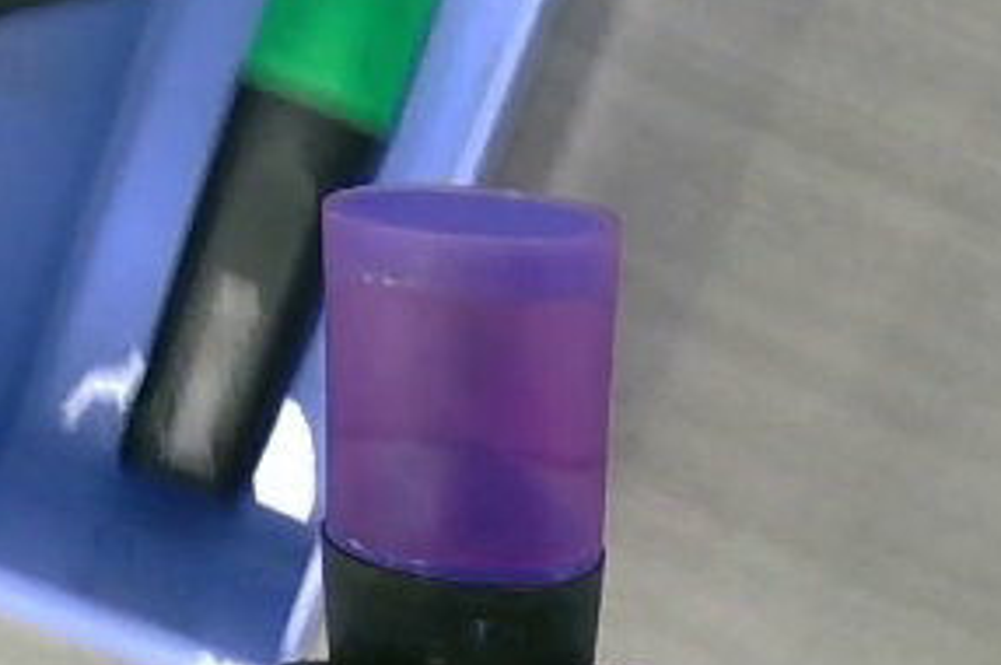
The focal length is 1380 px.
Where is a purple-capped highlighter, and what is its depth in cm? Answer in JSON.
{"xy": [467, 295], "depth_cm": 11.1}
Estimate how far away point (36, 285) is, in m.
0.243
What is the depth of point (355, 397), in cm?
12.0
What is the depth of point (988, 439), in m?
0.254
